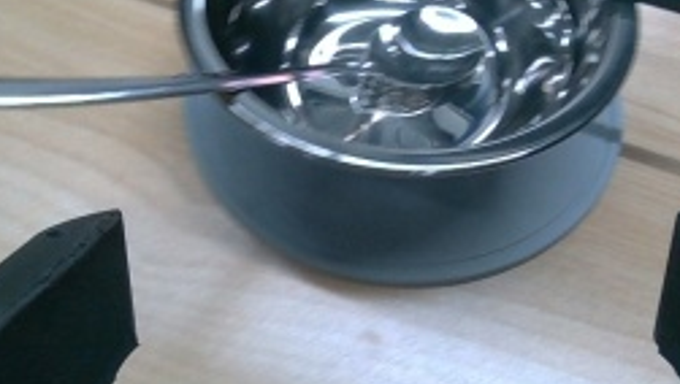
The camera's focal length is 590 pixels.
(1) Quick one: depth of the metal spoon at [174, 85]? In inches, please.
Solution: 5.8 inches
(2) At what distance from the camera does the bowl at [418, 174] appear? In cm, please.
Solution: 14.5 centimetres
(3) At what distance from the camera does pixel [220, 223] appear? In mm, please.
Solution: 191 millimetres
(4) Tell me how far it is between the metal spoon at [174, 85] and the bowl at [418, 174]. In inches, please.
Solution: 2.6 inches
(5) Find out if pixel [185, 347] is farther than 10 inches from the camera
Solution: Nope
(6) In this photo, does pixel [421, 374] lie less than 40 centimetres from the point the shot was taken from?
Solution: Yep
